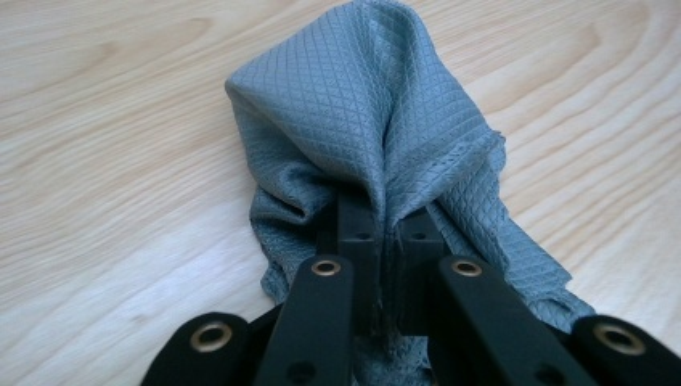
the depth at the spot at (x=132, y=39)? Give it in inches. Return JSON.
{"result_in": 6.0}
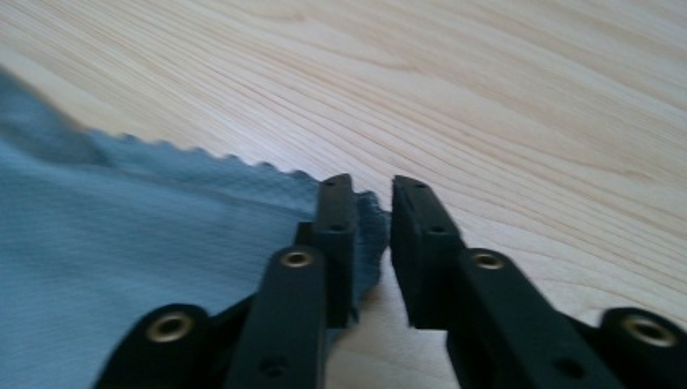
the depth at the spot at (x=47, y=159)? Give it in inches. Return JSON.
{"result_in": 4.5}
